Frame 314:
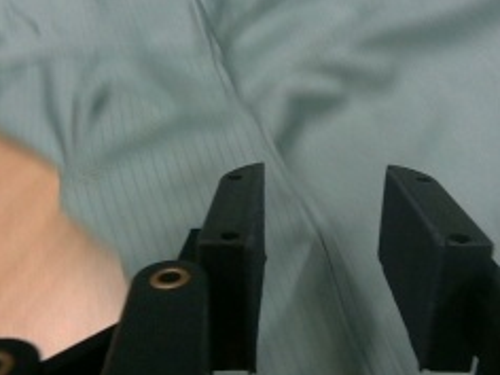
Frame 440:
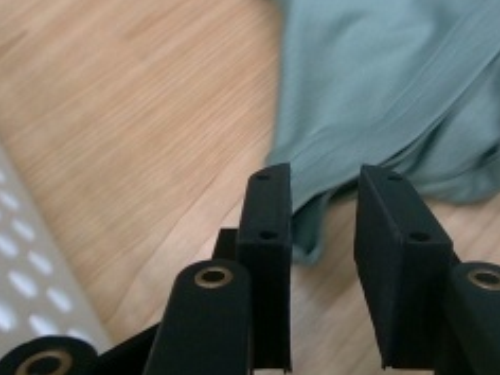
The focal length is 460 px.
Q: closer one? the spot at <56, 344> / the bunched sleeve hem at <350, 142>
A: spot at <56, 344>
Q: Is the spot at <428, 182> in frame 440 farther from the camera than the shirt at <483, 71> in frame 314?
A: No
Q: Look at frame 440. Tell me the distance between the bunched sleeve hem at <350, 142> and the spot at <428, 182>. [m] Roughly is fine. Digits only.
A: 0.03
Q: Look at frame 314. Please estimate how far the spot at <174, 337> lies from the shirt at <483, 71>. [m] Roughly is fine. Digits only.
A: 0.14
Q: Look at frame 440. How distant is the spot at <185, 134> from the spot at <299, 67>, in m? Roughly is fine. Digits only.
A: 0.05
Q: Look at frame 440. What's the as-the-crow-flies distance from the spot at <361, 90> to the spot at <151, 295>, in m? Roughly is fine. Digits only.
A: 0.10
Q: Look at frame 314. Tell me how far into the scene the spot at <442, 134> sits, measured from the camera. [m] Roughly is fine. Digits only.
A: 0.14
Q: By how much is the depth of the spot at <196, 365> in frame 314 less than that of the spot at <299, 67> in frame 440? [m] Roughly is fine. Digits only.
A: 0.11
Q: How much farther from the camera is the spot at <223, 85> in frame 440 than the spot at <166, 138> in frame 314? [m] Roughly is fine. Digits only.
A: 0.03
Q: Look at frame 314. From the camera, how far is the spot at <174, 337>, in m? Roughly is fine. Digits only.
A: 0.06
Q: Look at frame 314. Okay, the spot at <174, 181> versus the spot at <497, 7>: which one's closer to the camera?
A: spot at <174, 181>
